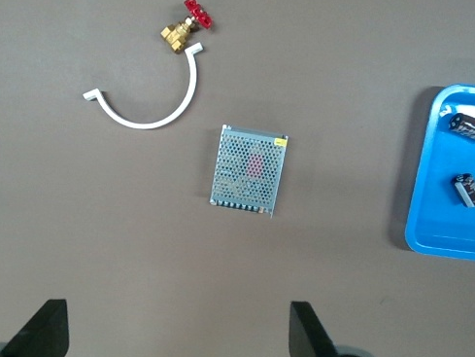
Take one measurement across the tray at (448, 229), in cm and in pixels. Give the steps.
Actual span ≈ 26.7 cm
Opposite edges: (457, 85), (457, 258)
Apparent span = 258 − 85 = 173 px
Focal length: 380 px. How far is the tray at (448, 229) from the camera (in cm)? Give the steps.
Depth = focal length × actual span / apparent span = 380 × 26.7 / 173 = 58.6 cm
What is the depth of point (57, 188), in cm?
63.3
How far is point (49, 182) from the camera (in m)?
0.632
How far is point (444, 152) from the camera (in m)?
0.592
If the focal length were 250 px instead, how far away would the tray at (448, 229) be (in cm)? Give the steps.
Depth = focal length × actual span / apparent span = 250 × 26.7 / 173 = 38.6 cm
